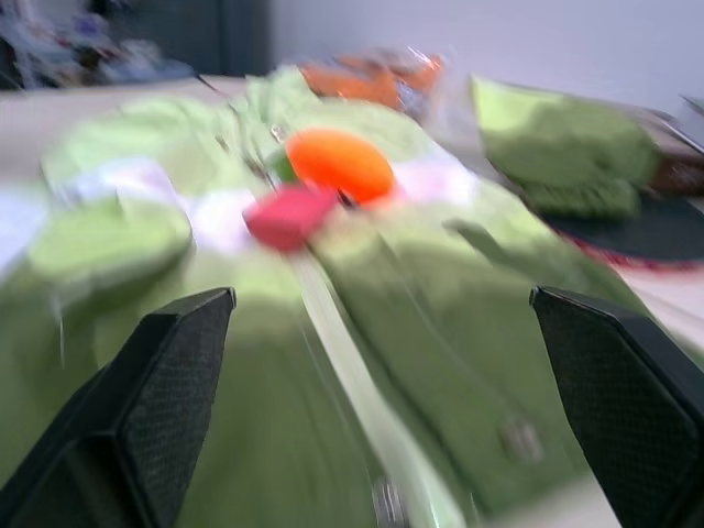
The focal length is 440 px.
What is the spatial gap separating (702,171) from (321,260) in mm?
397

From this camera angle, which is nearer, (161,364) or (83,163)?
(161,364)

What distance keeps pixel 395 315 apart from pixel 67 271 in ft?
0.496

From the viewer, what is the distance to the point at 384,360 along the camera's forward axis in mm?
200

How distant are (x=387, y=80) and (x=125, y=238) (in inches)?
18.66

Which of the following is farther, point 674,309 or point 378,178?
point 378,178

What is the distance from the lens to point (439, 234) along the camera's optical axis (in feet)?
0.977

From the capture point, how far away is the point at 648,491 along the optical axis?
0.063 metres

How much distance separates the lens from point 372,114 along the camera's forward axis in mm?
506

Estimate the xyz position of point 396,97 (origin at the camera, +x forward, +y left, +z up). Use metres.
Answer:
(0.561, -0.065, 0.216)

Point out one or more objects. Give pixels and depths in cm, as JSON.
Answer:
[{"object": "fabric", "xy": [364, 286], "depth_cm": 24.4}]

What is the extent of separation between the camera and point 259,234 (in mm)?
285

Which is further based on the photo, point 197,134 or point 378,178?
point 197,134

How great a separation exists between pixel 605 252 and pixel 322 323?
0.226m

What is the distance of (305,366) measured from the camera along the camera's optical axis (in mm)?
193

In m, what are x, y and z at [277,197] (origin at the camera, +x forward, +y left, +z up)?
(0.309, 0.049, 0.047)

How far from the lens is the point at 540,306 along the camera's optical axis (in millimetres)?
100

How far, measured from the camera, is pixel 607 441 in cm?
7.2
